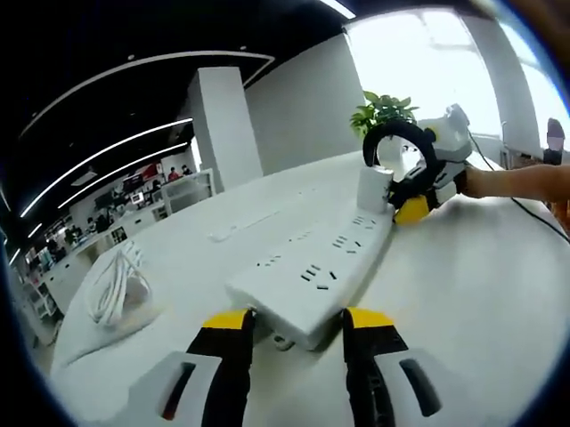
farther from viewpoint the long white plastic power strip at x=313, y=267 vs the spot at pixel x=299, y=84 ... The spot at pixel x=299, y=84
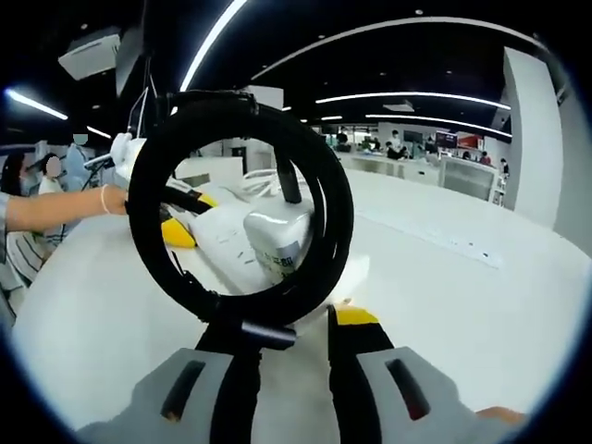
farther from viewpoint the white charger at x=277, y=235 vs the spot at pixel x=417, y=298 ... The spot at pixel x=417, y=298
